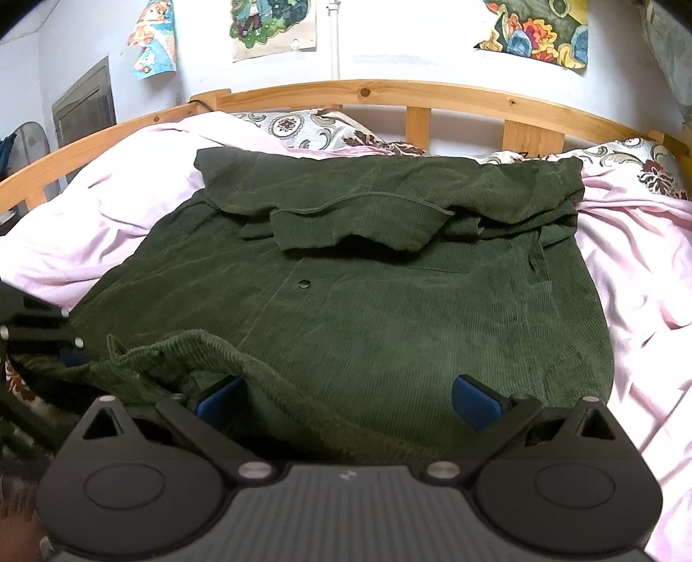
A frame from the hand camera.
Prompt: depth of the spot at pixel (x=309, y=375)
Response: 0.213 m

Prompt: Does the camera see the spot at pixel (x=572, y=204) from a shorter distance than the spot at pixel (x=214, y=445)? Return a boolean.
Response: false

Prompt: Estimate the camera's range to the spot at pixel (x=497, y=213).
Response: 0.314 m

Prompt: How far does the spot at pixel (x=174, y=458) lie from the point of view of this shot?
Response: 0.052 m

